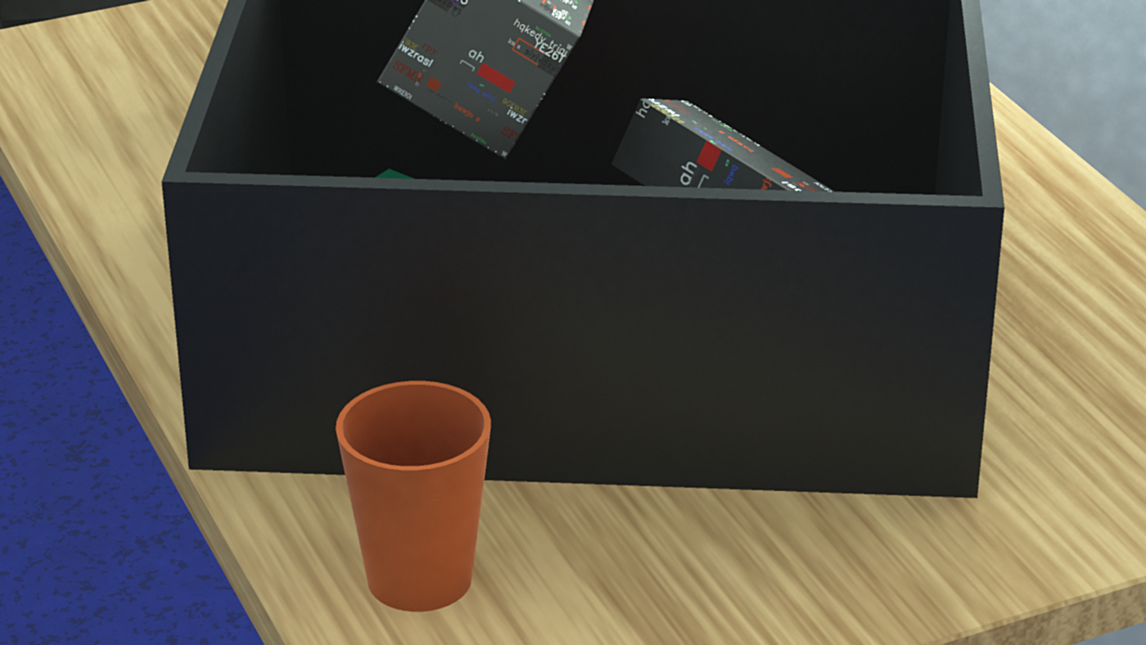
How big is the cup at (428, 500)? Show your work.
Real size ~ 10.8 cm
Edges: (404, 381), (449, 604)
Apparent size = sqrt((449 - 404)**2 + (604 - 381)**2) = 227 px
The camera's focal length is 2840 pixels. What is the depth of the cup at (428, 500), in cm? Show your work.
Distance from the camera = focal length * real size / apparent size = 2840 * 10.8 / 227 = 135.1 cm
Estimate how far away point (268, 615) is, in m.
1.355
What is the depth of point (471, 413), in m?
1.344
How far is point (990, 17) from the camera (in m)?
2.036
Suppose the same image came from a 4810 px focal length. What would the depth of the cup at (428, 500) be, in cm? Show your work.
Distance from the camera = focal length * real size / apparent size = 4810 * 10.8 / 227 = 228.8 cm
